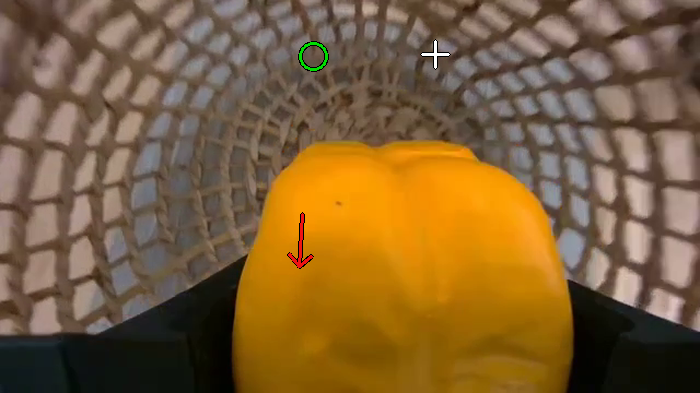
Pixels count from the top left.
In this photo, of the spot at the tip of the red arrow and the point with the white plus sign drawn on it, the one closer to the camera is the spot at the tip of the red arrow.
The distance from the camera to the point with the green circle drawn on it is 0.277 m.
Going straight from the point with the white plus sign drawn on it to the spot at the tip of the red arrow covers 0.257 m.
